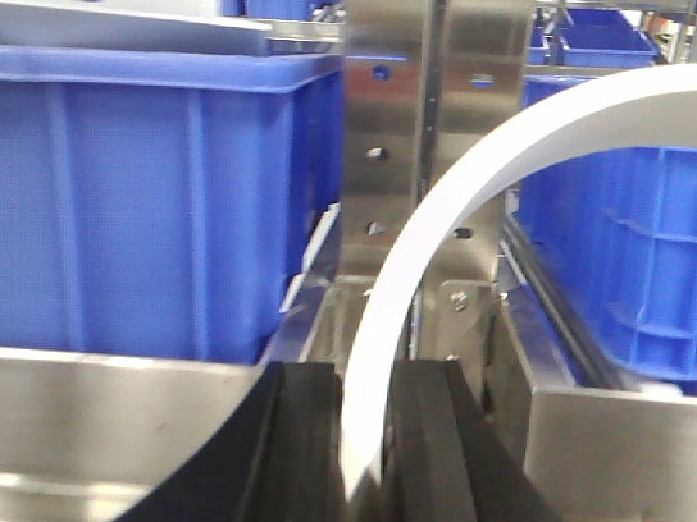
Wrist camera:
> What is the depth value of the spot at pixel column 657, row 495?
around 32.4cm
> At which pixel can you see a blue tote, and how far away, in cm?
column 124, row 200, 30.7cm
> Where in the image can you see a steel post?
column 431, row 97
